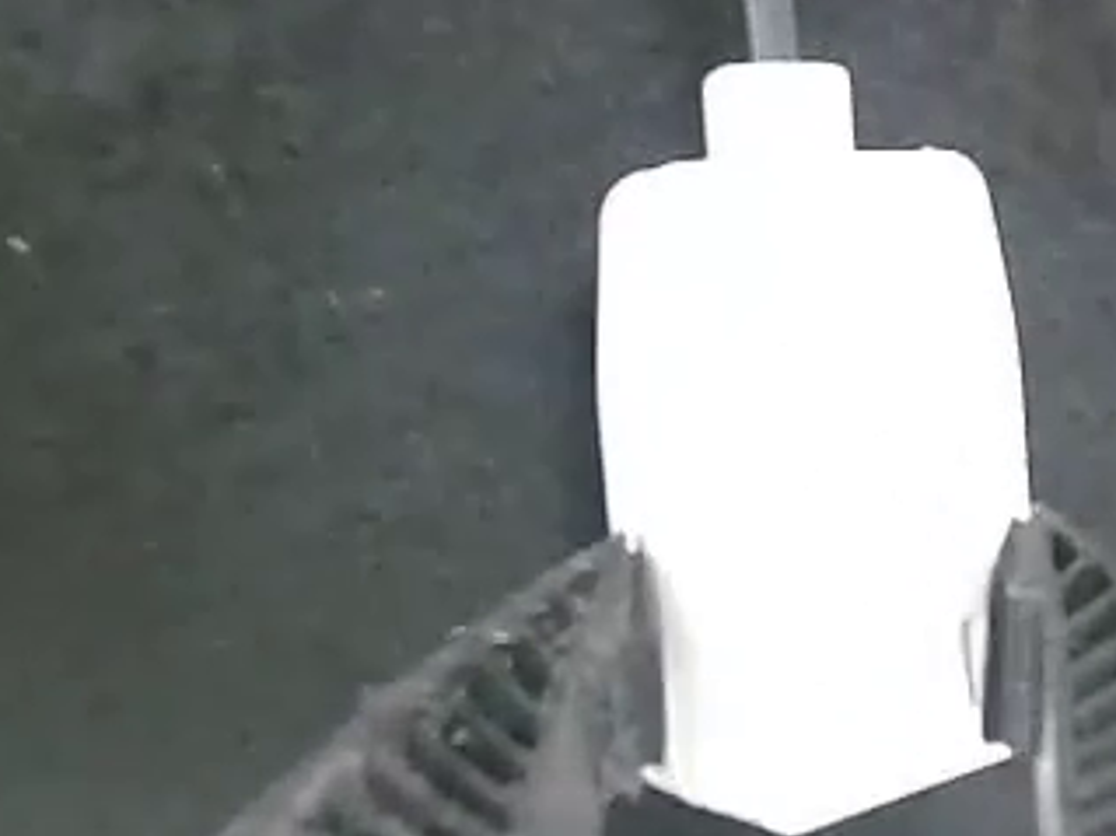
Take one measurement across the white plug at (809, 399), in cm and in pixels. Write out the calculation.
Real size ≈ 5.7 cm
Edges: (778, 60), (848, 816)
Apparent size = √((848 − 778)² + (816 − 60)²) = 759 px
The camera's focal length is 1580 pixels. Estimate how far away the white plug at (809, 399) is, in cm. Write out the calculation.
Depth = focal length × real size ÷ apparent size = 1580 × 5.7 ÷ 759 = 11.9 cm
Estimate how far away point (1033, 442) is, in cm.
14.3
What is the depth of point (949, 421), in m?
0.120
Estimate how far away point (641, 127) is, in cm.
13.6
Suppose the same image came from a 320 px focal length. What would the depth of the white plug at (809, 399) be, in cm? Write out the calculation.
Depth = focal length × real size ÷ apparent size = 320 × 5.7 ÷ 759 = 2.4 cm
